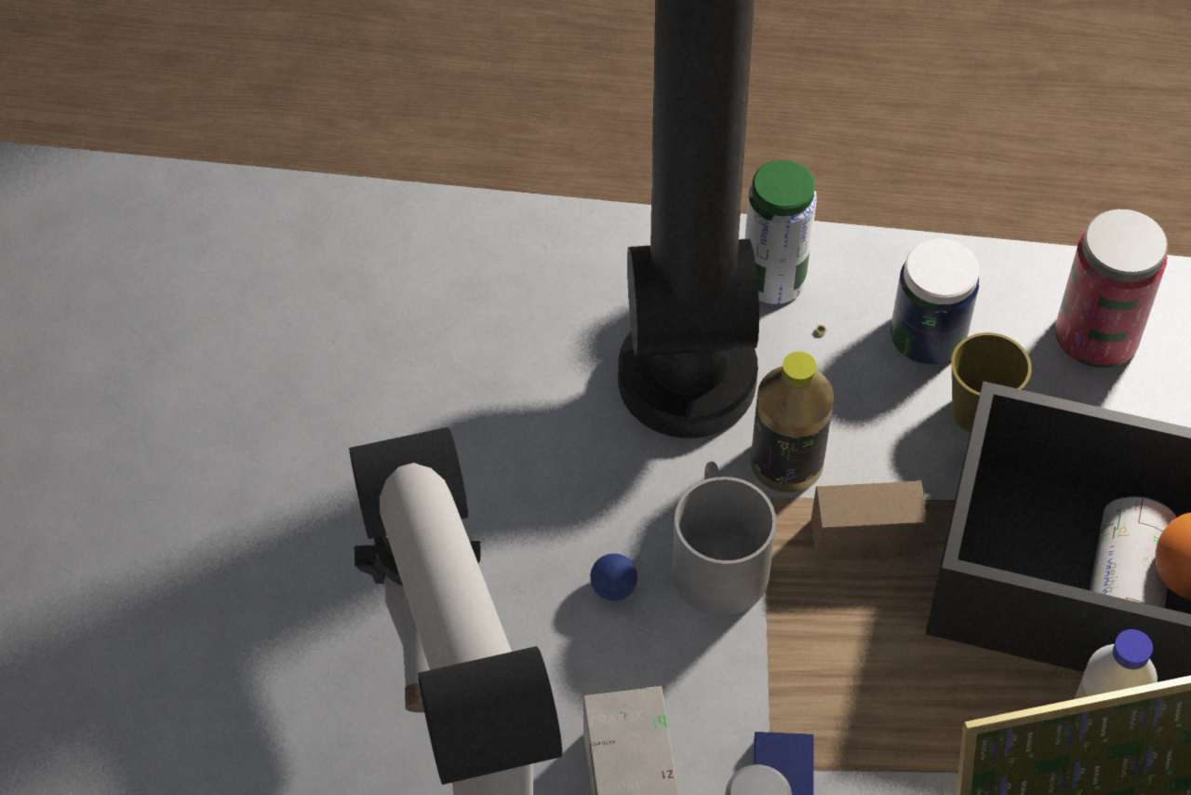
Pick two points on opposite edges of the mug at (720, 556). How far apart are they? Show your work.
Real span ≈ 12.4 cm
Edge pixels: (713, 615), (730, 478)
Apparent span = √((730 - 713)² + (615 - 478)²) = 138 px
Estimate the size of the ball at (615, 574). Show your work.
Real span ≈ 4.2 cm
Edge pixels: (597, 593), (630, 560)
Apparent span = √((630 - 597)² + (593 - 560)²) = 47 px
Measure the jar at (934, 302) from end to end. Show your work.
Real span ≈ 12.4 cm
Edge pixels: (923, 362), (947, 240)
Apparent span = √((947 - 923)² + (362 - 240)²) = 124 px
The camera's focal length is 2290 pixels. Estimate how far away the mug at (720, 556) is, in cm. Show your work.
Depth = focal length · real span / apparent span = 2290 · 12.4 / 138 = 205.8 cm
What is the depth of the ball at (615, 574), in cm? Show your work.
Depth = focal length · real span / apparent span = 2290 · 4.2 / 47 = 204.6 cm
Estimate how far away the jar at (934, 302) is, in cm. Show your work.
Depth = focal length · real span / apparent span = 2290 · 12.4 / 124 = 229.0 cm
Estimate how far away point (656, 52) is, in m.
1.84
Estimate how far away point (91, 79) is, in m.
3.46
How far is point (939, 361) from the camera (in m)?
2.21
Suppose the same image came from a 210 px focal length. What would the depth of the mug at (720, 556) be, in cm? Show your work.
Depth = focal length · real span / apparent span = 210 · 12.4 / 138 = 18.9 cm
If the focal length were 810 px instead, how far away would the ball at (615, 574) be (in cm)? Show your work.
Depth = focal length · real span / apparent span = 810 · 4.2 / 47 = 72.4 cm
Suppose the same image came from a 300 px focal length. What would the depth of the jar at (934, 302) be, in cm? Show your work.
Depth = focal length · real span / apparent span = 300 · 12.4 / 124 = 30.0 cm
